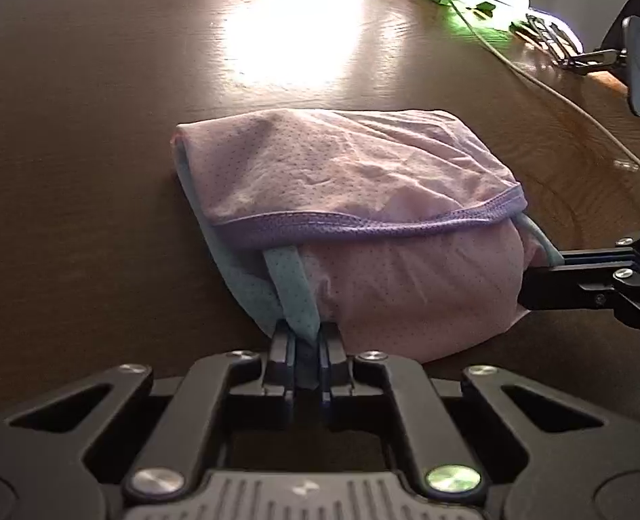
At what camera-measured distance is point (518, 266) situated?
0.170 m

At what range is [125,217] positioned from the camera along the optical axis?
0.200m

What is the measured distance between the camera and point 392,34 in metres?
0.407

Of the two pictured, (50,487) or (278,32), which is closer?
(50,487)

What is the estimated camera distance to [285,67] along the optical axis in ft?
1.049

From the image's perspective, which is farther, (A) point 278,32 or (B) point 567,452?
(A) point 278,32

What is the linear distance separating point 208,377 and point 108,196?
0.468 ft

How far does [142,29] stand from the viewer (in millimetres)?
324

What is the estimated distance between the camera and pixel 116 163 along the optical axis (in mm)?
222

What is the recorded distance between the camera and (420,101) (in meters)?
0.326

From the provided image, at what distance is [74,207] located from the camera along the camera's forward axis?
7.77 inches

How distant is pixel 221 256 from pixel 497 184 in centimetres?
10.0

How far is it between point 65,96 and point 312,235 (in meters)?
0.192

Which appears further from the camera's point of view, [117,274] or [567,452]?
[117,274]

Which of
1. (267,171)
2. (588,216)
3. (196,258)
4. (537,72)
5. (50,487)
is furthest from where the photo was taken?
(537,72)

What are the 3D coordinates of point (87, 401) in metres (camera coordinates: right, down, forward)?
(-0.041, 0.026, 0.082)

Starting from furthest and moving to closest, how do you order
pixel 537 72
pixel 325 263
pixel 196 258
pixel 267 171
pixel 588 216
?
pixel 537 72 > pixel 588 216 > pixel 196 258 > pixel 267 171 > pixel 325 263

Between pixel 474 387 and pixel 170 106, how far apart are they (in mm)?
230

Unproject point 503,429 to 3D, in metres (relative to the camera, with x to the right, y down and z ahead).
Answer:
(0.030, 0.029, 0.078)

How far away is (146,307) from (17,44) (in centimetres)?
24.5

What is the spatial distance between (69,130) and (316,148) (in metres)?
0.142

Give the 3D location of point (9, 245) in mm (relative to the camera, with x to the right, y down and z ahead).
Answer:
(-124, -3, 176)

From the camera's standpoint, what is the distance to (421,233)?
14.9cm
